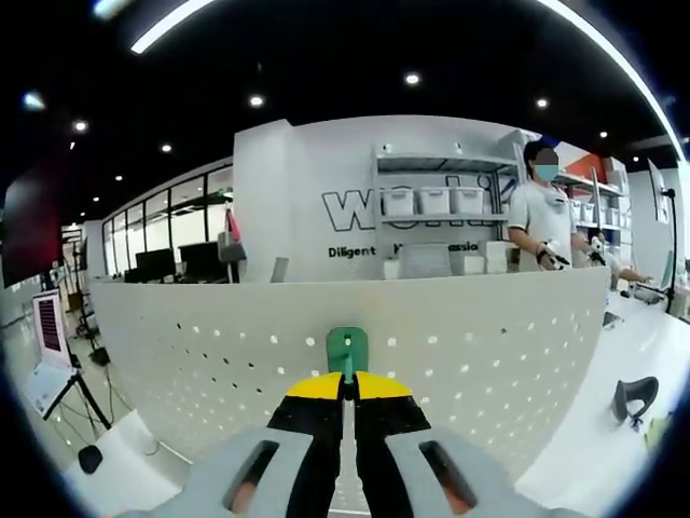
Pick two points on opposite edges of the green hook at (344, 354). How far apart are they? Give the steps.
Real span ~ 2.4 cm
Edges: (327, 354), (368, 354)
Span in the image = 368 - 327 = 41 px
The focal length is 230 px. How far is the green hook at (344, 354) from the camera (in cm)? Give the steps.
Depth = focal length * real span / span in the image = 230 * 2.4 / 41 = 13.5 cm
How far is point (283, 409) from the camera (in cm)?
6.8
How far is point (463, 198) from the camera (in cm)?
180.8
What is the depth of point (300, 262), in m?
2.657
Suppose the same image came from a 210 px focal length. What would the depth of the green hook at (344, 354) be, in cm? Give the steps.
Depth = focal length * real span / span in the image = 210 * 2.4 / 41 = 12.3 cm
